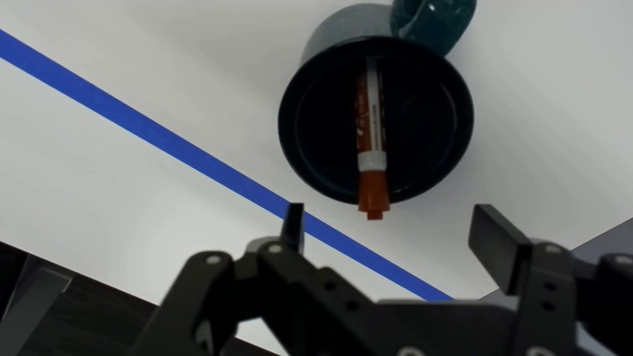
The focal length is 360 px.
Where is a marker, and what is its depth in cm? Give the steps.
Position in the image: (371, 118)
Opposite edges: (357, 139), (383, 138)
Apparent size = √((383 − 357)² + (139 − 138)²) = 26 px
Physical size ≈ 1.5 cm
Distance from the camera = focal length × physical size ÷ apparent size = 360 × 1.5 ÷ 26 = 20.8 cm
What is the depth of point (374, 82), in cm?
21.4
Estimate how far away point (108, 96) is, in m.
0.295
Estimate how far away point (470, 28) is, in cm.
24.5
